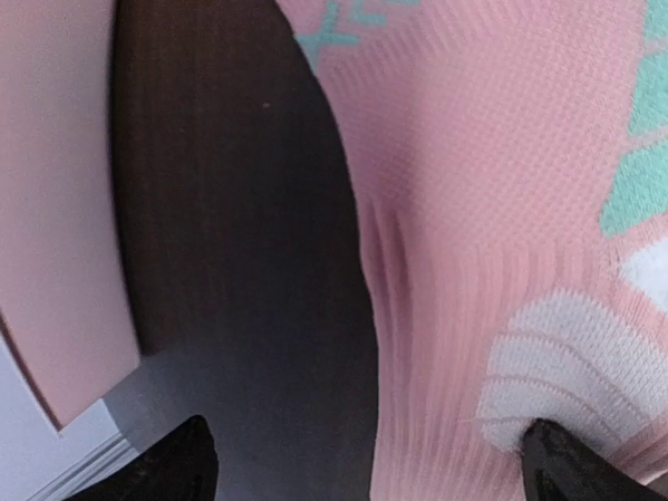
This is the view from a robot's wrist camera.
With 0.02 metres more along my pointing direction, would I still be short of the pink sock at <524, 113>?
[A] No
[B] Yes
A
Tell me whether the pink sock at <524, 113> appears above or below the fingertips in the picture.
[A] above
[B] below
A
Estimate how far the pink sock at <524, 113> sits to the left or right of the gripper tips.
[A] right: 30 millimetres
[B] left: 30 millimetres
A
